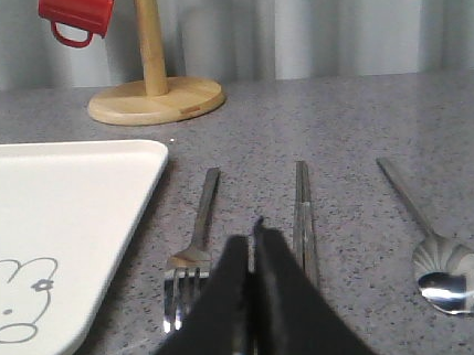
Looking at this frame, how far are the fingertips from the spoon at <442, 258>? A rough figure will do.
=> roughly 0.21 m
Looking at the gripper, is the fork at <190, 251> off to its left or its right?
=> left
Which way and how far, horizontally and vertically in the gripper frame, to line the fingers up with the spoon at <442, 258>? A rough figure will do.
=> 0.10 m to the right, 0.10 m down
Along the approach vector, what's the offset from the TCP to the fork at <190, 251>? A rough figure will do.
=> roughly 0.16 m
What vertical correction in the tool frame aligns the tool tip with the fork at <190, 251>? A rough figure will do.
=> 0.10 m down
